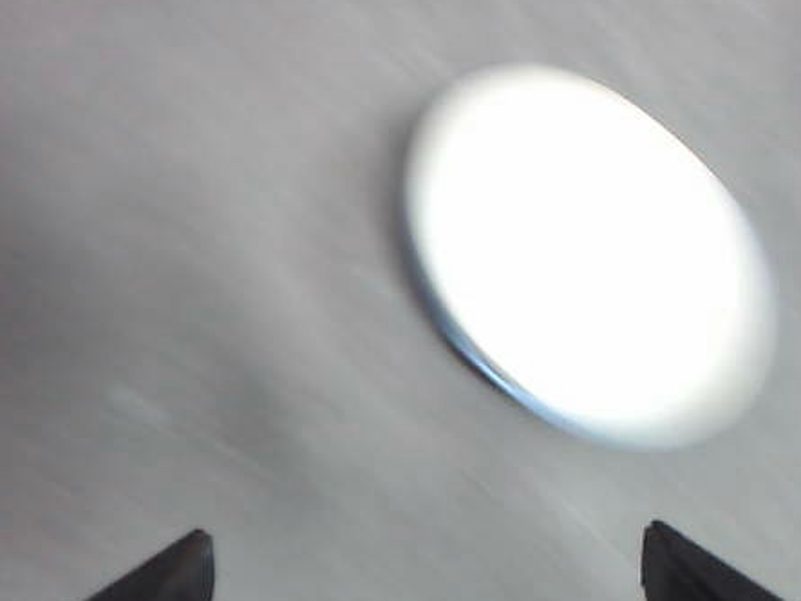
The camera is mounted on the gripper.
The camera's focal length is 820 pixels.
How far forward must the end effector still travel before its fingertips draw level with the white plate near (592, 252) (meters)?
Still 0.346 m.
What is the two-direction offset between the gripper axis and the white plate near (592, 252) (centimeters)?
Shift 8.9 cm to the right and 3.8 cm down.
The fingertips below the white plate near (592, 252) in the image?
Yes.
